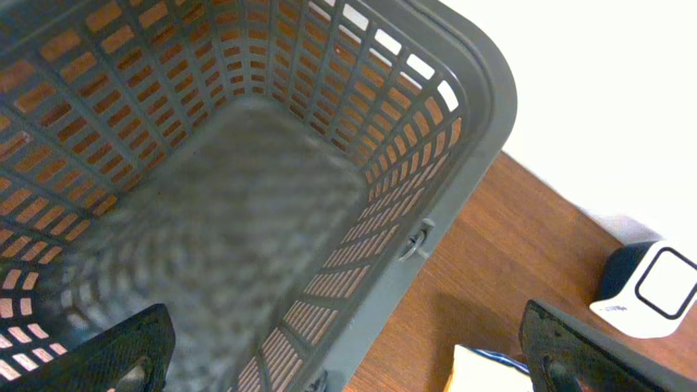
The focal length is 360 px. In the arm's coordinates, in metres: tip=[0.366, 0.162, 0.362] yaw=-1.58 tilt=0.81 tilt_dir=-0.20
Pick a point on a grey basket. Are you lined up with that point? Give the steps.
Grey basket: at (320, 109)
Spot straight below the gripper: (291, 318)
Offset right in the image ≈ 0.022 m
Offset up in the image ≈ 0.250 m
Image right, in the arm's axes = (cos(yaw), sin(yaw)) = (cos(-1.58), sin(-1.58)) = (-0.009, -1.000)
Image up, in the arm's axes = (-sin(yaw), cos(yaw)) = (1.000, -0.009)
Move = offset right * image right + offset up * image up = 0.022 * (-0.009, -1.000) + 0.250 * (1.000, -0.009) = (0.250, -0.024) m
Target = tip + move = (0.366, 0.162) + (0.250, -0.024) = (0.616, 0.138) m
Length of the move = sqrt(0.250^2 + (-0.024)^2) = 0.251 m
Lined up (within 0.02 m)? 0.251 >= 0.02, so no
